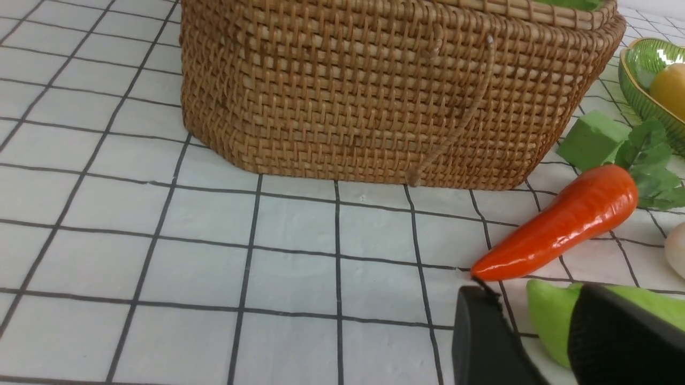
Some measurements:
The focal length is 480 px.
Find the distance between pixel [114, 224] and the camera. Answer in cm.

24.4 cm.

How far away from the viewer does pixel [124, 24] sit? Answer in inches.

15.4 in.

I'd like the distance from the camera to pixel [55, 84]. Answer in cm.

31.7 cm.

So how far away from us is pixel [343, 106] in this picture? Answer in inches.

10.5 in.

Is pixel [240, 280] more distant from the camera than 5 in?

Yes.

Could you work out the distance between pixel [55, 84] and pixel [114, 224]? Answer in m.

0.135 m.

